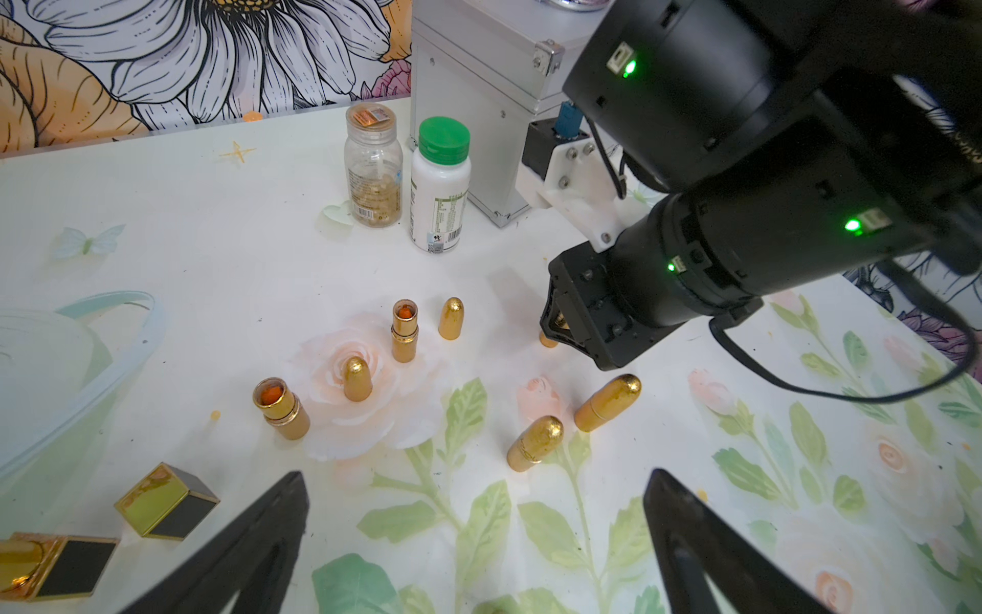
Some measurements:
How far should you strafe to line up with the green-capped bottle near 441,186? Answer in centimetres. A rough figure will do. Left by 3 cm.
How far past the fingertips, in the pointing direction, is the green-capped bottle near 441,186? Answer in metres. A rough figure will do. 0.23 m.
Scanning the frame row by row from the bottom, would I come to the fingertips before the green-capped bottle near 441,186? Yes.
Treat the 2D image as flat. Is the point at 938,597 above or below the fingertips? Below.
